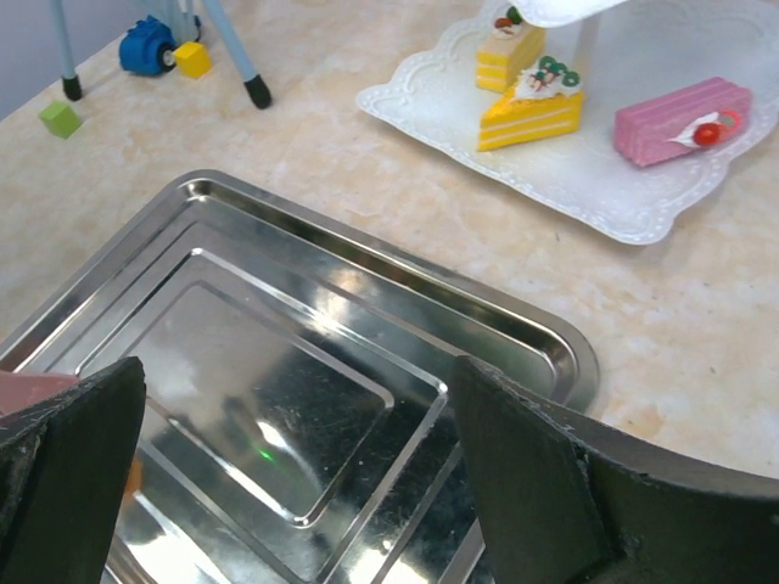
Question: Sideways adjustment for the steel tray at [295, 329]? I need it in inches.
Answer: left 0.3 inches

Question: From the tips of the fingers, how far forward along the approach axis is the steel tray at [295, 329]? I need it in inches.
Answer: 4.9 inches

